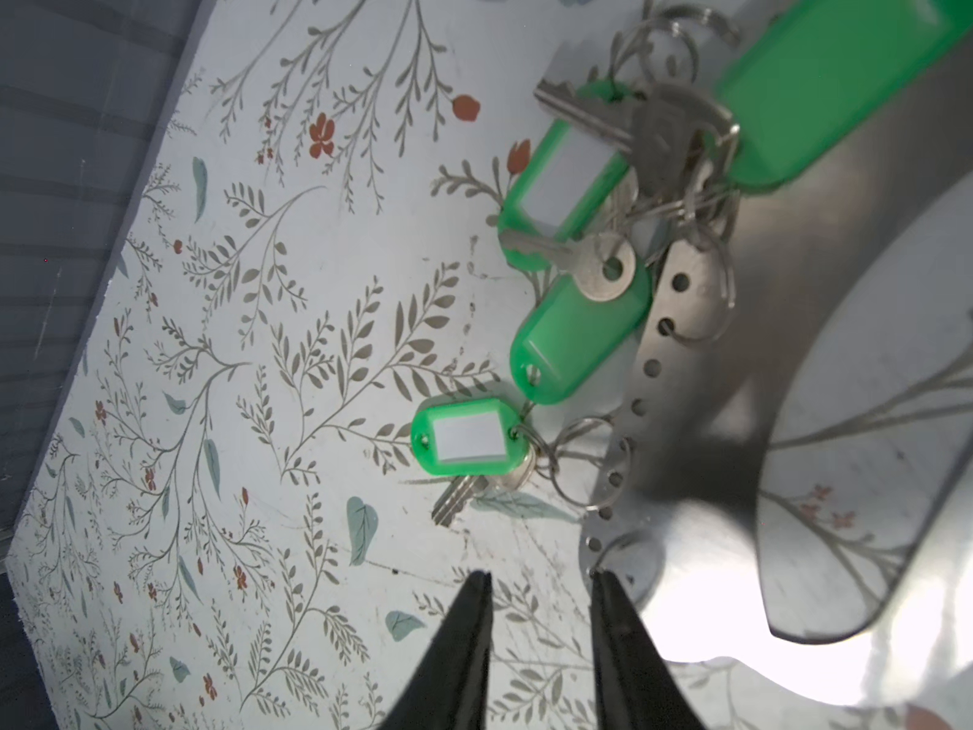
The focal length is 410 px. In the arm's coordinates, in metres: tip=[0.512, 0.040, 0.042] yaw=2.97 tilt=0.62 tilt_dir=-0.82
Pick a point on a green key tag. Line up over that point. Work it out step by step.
Green key tag: pixel (467, 440)
Spot straight below the gripper: (586, 535)
Offset right in the image ≈ -0.038 m
Offset up in the image ≈ 0.023 m
Image right, in the arm's axes = (cos(yaw), sin(yaw)) = (cos(2.97), sin(2.97)) = (-0.985, 0.171)
Image up, in the arm's axes = (-sin(yaw), cos(yaw)) = (-0.171, -0.985)
Move = offset right * image right + offset up * image up = -0.038 * (-0.985, 0.171) + 0.023 * (-0.171, -0.985) = (0.033, -0.029) m
Target = tip + move = (0.512, 0.040) + (0.033, -0.029) = (0.545, 0.011) m
Distance to move = sqrt(0.033^2 + (-0.029)^2) = 0.044 m
Already lined up (within 0.02 m)? 0.044 >= 0.02, so no
